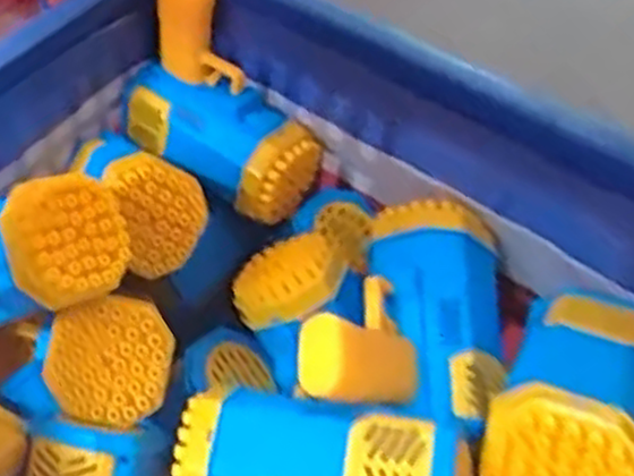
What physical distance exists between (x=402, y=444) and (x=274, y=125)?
0.27 meters

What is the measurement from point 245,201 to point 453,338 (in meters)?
0.18

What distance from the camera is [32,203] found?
1.482ft

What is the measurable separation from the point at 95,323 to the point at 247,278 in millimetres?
126

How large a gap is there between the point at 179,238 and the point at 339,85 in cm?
16.6

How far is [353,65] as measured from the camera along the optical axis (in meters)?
0.59

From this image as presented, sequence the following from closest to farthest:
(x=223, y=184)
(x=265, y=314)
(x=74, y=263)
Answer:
(x=74, y=263), (x=265, y=314), (x=223, y=184)

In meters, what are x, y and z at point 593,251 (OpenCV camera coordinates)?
(0.169, 0.004, 0.579)

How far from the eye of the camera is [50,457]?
0.47m

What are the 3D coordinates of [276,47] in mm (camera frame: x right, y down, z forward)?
(-30, -143, 610)

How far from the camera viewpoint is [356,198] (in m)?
0.67

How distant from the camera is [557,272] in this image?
59.2 centimetres

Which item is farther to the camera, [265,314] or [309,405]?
[265,314]

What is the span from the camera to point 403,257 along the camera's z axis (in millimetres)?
575

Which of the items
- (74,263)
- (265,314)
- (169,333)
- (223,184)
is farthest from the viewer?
(223,184)

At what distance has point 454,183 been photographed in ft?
2.00

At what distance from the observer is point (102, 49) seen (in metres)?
0.61

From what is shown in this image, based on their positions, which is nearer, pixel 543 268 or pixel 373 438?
pixel 373 438

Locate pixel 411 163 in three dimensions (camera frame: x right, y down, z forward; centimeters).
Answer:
(6.5, -5.5, 61.8)

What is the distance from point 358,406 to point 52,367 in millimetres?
182

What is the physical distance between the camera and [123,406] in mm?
501

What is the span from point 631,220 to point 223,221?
0.28 meters

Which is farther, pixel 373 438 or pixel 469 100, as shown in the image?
pixel 469 100
